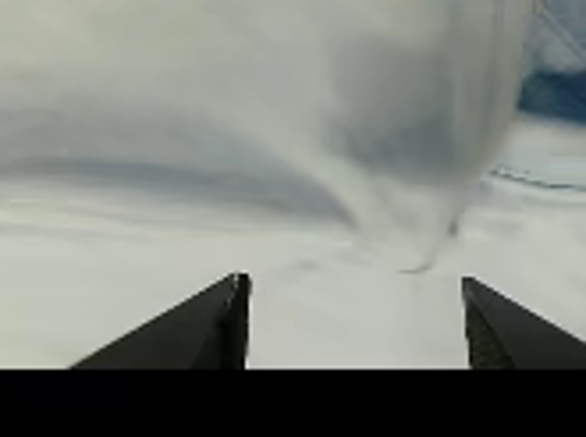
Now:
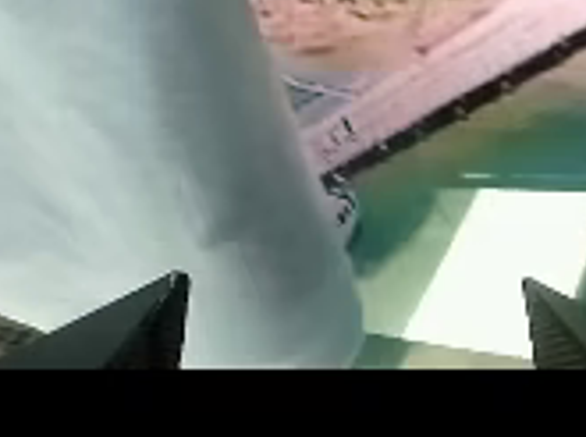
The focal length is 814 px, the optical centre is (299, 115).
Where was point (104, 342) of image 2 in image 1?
on the gripper
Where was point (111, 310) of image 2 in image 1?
on the gripper
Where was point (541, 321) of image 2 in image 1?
on the gripper
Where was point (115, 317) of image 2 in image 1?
on the gripper
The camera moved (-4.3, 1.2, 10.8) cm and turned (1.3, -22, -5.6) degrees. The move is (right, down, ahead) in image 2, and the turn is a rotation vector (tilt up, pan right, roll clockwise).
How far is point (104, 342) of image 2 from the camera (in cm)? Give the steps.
In image 1: it moves with the camera, so can't triangulate
Depth by eye ~ 15.3 cm
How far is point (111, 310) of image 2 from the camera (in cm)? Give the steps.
In image 1: it moves with the camera, so can't triangulate
Depth by eye ~ 16.7 cm
